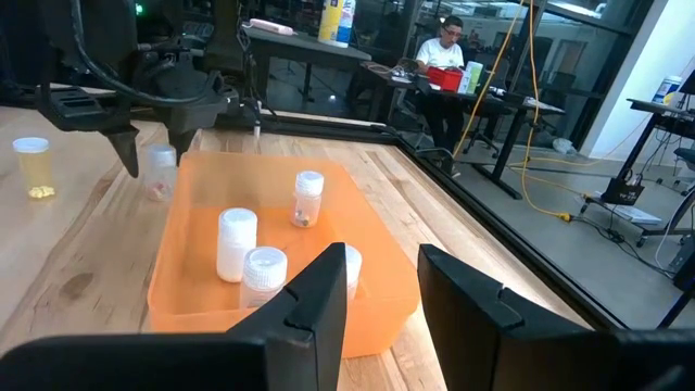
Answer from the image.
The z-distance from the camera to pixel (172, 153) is 40 cm.
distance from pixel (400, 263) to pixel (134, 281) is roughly 23 cm
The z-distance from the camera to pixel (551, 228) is 255 cm.
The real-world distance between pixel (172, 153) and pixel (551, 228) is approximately 272 cm.
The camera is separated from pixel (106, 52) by 26 cm.
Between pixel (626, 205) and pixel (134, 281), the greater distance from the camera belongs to pixel (626, 205).
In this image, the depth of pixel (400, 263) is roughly 30 cm.
